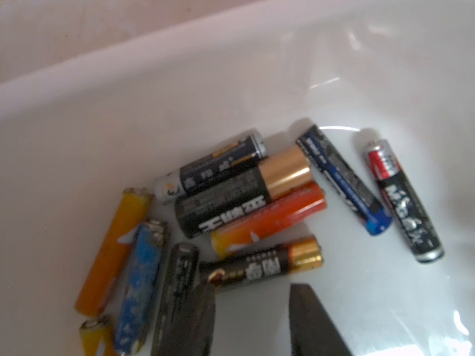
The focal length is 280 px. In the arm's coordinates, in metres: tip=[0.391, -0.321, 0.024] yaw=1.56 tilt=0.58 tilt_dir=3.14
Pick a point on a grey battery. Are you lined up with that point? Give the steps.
Grey battery: pixel (241, 153)
Spot straight below the gripper: (248, 290)
Offset right in the image ≈ -0.001 m
Offset up in the image ≈ 0.046 m
Image right, in the arm's axes = (cos(yaw), sin(yaw)) = (cos(1.56), sin(1.56)) = (0.011, 1.000)
Image up, in the arm's axes = (-sin(yaw), cos(yaw)) = (-1.000, 0.011)
Move = offset right × image right + offset up × image up = -0.001 × (0.011, 1.000) + 0.046 × (-1.000, 0.011) = (-0.046, 0.000) m
New position = tip + move = (0.391, -0.321) + (-0.046, 0.000) = (0.345, -0.321) m
Length of the move = √((-0.046)² + 0.000²) = 0.046 m
Lined up (within 0.02 m)? 0.046 ≥ 0.02, so no
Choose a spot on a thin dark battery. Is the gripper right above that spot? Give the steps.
Thin dark battery: pixel (297, 255)
Spot straight below the gripper: (248, 290)
Offset right in the image ≈ 0.017 m
Offset up in the image ≈ 0.013 m
Image right, in the arm's axes = (cos(yaw), sin(yaw)) = (cos(1.56), sin(1.56)) = (0.011, 1.000)
Image up, in the arm's axes = (-sin(yaw), cos(yaw)) = (-1.000, 0.011)
Move = offset right × image right + offset up × image up = 0.017 × (0.011, 1.000) + 0.013 × (-1.000, 0.011) = (-0.013, 0.017) m
New position = tip + move = (0.391, -0.321) + (-0.013, 0.017) = (0.378, -0.304) m
Length of the move = √((-0.013)² + 0.017²) = 0.021 m
Lined up (within 0.02 m)? 0.021 ≥ 0.02, so no
